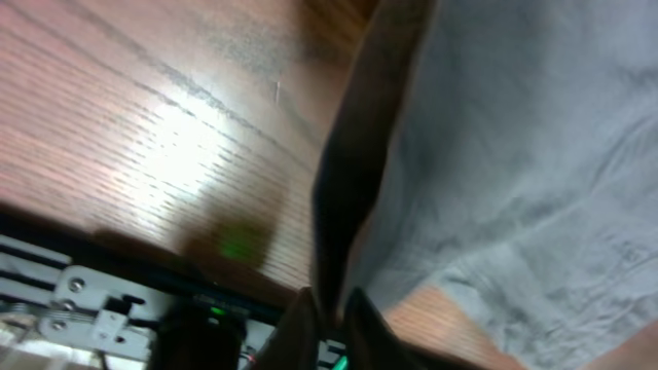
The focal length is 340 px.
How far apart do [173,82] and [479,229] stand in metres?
0.257

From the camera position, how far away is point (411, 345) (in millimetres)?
341

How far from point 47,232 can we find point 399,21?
0.881 feet

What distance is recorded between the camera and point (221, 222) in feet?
0.799

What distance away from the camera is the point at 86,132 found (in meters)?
0.202

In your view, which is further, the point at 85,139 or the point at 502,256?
the point at 502,256

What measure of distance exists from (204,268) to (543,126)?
11.11 inches

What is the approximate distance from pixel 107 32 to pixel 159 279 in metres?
0.162

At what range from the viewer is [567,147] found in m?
0.264

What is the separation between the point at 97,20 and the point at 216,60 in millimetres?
63

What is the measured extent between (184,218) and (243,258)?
0.054 m

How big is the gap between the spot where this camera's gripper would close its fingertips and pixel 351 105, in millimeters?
154

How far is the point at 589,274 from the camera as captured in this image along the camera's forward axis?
1.094 ft

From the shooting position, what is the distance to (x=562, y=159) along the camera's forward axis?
0.880 ft

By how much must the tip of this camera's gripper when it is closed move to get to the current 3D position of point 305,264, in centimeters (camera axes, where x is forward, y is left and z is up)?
(18.0, 2.0, -3.1)

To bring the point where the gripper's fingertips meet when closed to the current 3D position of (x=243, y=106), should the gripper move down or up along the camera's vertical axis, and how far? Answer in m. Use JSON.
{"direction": "up", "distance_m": 0.084}

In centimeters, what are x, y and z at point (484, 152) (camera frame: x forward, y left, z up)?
(25.4, -11.7, 2.5)

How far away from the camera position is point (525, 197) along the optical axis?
0.911 feet

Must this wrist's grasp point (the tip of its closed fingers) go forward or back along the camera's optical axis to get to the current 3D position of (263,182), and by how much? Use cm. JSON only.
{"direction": "forward", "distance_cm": 14.1}

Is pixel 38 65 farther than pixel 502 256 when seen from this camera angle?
No

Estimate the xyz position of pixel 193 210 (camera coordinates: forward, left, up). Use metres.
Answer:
(0.236, 0.098, -0.017)

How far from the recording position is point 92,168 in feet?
0.695

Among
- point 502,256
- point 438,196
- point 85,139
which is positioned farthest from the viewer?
point 502,256

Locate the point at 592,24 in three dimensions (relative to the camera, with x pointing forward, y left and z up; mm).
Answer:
(222, -176, 109)

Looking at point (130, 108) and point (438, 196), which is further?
point (438, 196)

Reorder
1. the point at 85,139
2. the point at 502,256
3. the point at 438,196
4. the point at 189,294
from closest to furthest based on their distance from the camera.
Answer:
1. the point at 85,139
2. the point at 189,294
3. the point at 438,196
4. the point at 502,256

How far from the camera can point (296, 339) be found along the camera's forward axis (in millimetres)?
63
